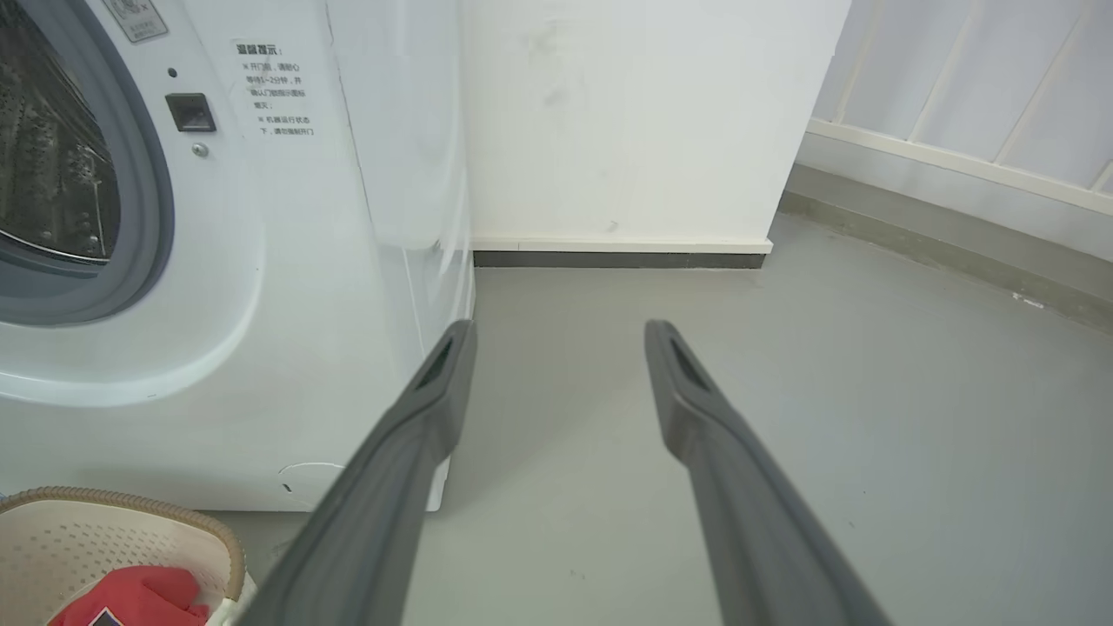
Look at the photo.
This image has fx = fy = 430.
If you guide a person sharing the camera's view toward the basket at (79,533) by clock directions, with 12 straight ahead, is it closer to 9 o'clock or 3 o'clock?
Answer:
9 o'clock
Hooking the basket at (79,533) and towing it leftward across the picture would take it which way, toward the centre or away from the centre?
Answer:
away from the centre
